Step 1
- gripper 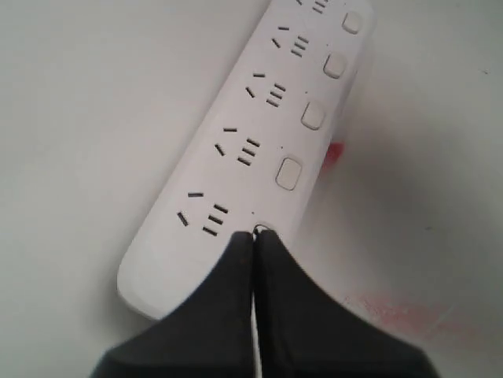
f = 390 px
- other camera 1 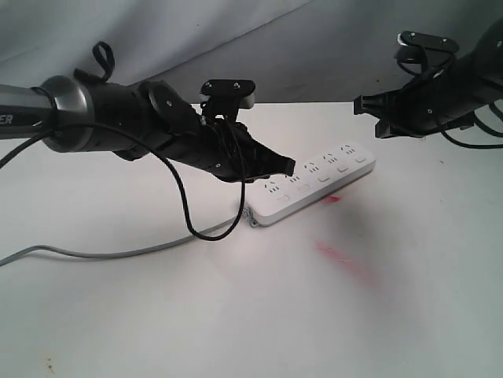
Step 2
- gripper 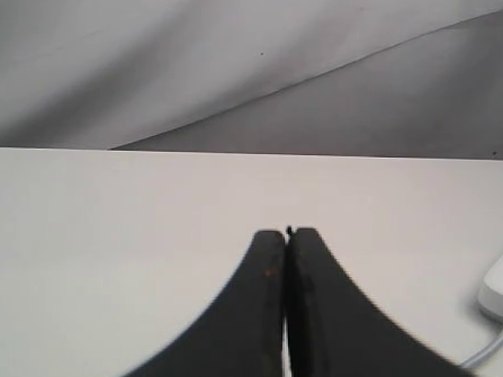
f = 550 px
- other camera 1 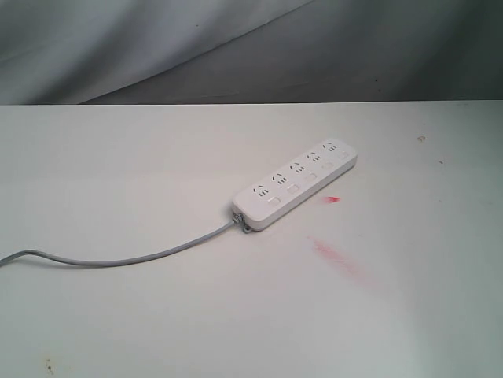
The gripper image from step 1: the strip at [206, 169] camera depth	21.5 centimeters
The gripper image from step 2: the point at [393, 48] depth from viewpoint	111.1 centimeters
